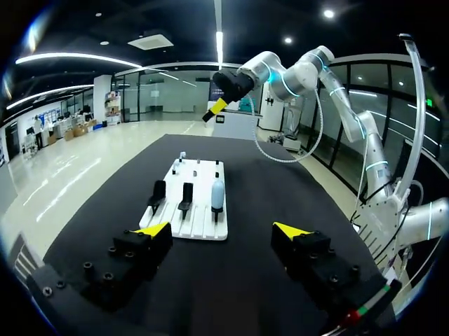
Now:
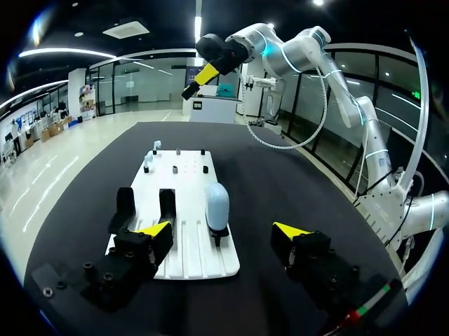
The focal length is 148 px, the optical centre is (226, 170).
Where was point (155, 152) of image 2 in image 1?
[180, 160]
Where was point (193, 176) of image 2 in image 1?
[208, 178]
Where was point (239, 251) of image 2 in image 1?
[229, 226]
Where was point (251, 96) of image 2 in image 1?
[272, 111]
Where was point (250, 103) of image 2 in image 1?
[271, 117]
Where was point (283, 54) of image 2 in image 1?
[282, 82]
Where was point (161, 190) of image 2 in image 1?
[184, 183]
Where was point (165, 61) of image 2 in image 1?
[190, 74]
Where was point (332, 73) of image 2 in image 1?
[335, 91]
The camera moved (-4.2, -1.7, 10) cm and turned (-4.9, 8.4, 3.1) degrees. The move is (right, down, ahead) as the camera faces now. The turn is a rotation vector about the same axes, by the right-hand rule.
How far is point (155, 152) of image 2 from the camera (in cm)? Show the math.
Same point in image 1: (180, 160)
Lens distortion: too large to triangulate
Depth ≈ 32.9 cm
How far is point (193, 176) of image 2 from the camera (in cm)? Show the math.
Same point in image 1: (208, 178)
Lens distortion: small
Corrected for the turn = (208, 178) rotated by (4.9, -8.4, -3.1) degrees = (186, 167)
Parallax in y = 167 − 176 = -9 px, too small to triangulate
Depth ≈ 27.4 cm
